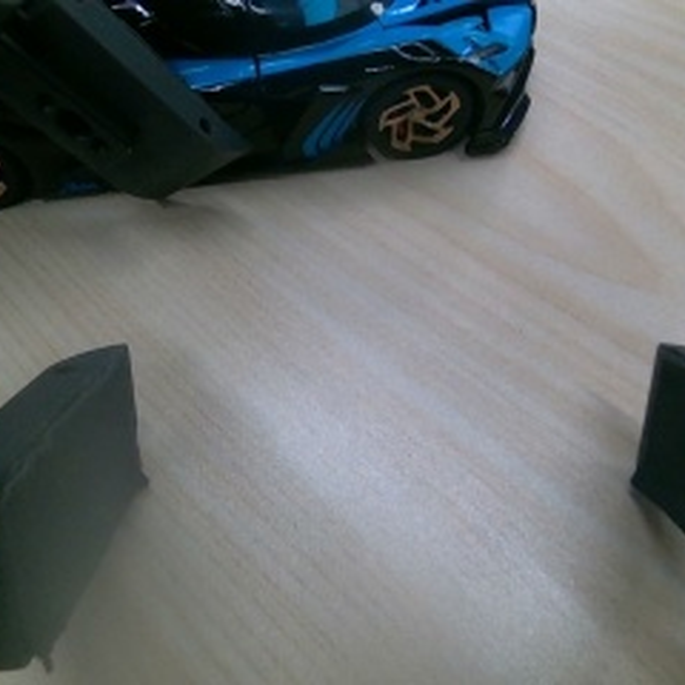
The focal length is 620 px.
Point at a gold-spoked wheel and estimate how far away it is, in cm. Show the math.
Pixel: (420, 112)
Edge pixels: (366, 131), (471, 105)
Span in the image = sqrt((471 - 366)^2 + (131 - 105)^2) = 108 px
Actual span: about 2.2 cm
Depth = focal length * actual span / span in the image = 620 * 2.2 / 108 = 12.6 cm
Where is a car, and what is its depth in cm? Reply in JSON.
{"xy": [349, 81], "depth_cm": 11.5}
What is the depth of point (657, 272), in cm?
11.8
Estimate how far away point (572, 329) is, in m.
0.113
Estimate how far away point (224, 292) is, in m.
0.118
